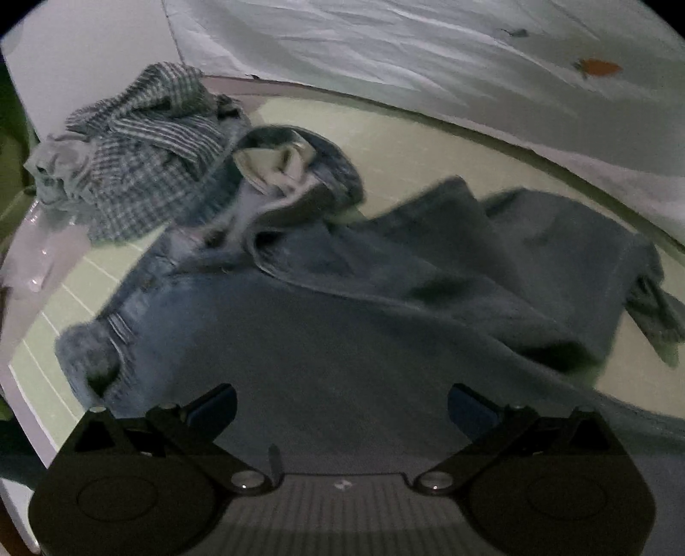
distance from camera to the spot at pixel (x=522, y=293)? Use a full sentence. Along the camera's viewing axis, the spot at pixel (x=522, y=293) is 245 mm out.
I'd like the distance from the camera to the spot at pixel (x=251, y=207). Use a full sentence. The distance between the lens and the spot at pixel (x=251, y=207) is 289 mm.
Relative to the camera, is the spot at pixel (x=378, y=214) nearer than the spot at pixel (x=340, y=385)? No
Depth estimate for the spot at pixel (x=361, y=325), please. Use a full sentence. In this image, the depth of the spot at pixel (x=361, y=325) is roughly 207 mm.
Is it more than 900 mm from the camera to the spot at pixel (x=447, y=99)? No
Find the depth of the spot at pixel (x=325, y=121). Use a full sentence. The spot at pixel (x=325, y=121) sits 450 mm from the camera.
